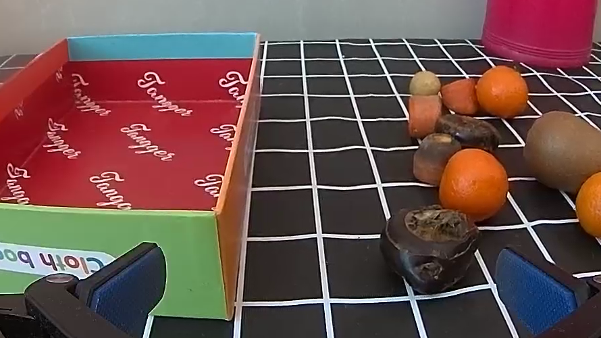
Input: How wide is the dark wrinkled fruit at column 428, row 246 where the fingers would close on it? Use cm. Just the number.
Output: 4.4
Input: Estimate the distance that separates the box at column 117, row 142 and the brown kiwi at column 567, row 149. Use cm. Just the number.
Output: 30.2
